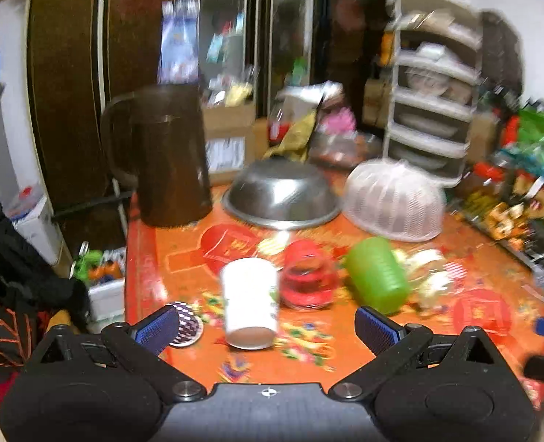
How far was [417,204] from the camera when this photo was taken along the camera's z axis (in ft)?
1.441

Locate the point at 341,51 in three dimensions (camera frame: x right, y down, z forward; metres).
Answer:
(0.343, -0.848, 1.127)

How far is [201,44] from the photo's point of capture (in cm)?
85.7

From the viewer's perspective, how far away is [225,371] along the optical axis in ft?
0.809

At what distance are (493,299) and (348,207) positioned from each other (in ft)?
1.100

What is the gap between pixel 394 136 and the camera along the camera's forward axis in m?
0.625

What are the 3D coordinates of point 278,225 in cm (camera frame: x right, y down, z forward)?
(1.2, 0.8, 49.0)

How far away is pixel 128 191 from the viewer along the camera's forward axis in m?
1.023

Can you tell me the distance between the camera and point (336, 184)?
67.4cm

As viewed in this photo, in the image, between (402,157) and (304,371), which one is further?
(402,157)

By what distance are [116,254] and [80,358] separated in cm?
112.0

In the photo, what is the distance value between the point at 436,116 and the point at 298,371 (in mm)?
633

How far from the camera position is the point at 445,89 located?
0.490 metres

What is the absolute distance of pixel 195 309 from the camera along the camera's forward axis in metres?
0.318

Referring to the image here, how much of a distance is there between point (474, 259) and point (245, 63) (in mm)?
1066

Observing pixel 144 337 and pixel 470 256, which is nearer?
pixel 144 337

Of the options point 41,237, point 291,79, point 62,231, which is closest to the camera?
point 41,237

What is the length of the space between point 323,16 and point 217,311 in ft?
4.283

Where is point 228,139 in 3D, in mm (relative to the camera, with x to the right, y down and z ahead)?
(-101, -194, 619)

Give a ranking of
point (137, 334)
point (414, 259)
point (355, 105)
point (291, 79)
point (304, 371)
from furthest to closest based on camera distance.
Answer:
point (355, 105) > point (291, 79) > point (414, 259) > point (304, 371) > point (137, 334)

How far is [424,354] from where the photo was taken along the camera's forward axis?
81mm

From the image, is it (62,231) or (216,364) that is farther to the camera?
(62,231)

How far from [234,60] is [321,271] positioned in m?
0.995
